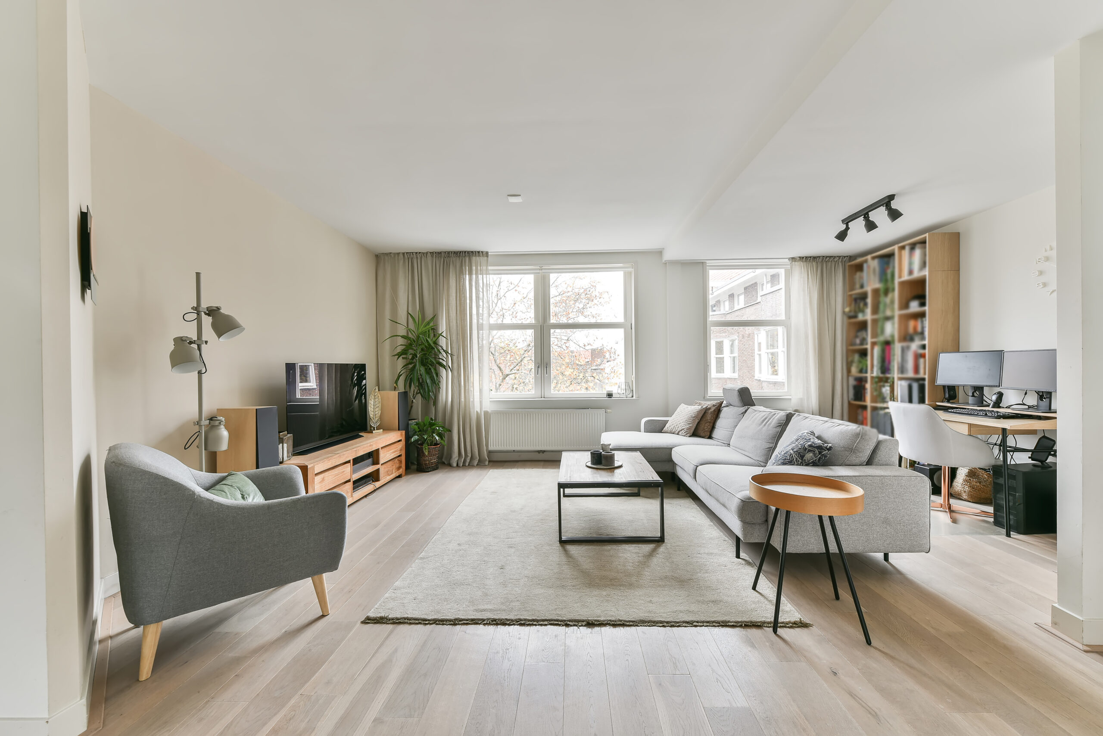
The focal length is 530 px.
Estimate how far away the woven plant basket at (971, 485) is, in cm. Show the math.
Edge pixels: (950, 487), (992, 487)
Real size ≈ 32.8 cm
Apparent size = 992 − 950 = 42 px
Distance from the camera = focal length × real size ÷ apparent size = 530 × 32.8 ÷ 42 = 413.9 cm
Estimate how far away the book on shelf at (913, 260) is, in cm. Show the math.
Edge pixels: (914, 243), (914, 275)
Real size ≈ 30.3 cm
Apparent size = 275 − 243 = 32 px
Distance from the camera = focal length × real size ÷ apparent size = 530 × 30.3 ÷ 32 = 501.8 cm
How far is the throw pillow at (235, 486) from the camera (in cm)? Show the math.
Edge pixels: (207, 490), (264, 498)
Real size ≈ 25.2 cm
Apparent size = √((264 − 207)² + (498 − 490)²) = 58 px
Distance from the camera = focal length × real size ÷ apparent size = 530 × 25.2 ÷ 58 = 230.3 cm
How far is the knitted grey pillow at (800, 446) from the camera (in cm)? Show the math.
Edge pixels: (773, 456), (828, 455)
Real size ≈ 32.2 cm
Apparent size = √((828 − 773)² + (456 − 455)²) = 55 px
Distance from the camera = focal length × real size ÷ apparent size = 530 × 32.2 ÷ 55 = 310.3 cm
